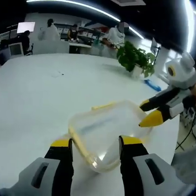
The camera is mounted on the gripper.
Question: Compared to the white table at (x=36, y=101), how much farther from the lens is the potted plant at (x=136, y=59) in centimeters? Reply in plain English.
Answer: Depth difference is 33.9 cm.

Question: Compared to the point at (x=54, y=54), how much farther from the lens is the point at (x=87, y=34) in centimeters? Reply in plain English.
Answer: Depth difference is 329.1 cm.

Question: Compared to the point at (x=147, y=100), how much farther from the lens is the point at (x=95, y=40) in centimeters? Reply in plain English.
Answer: Depth difference is 339.6 cm.

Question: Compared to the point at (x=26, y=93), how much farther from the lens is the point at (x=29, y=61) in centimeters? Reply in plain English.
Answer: Depth difference is 23.5 cm.

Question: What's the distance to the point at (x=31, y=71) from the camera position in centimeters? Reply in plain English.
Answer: Its depth is about 35.3 cm.

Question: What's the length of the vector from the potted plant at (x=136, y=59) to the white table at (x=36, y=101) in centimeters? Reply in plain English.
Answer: Close to 66.3 cm.

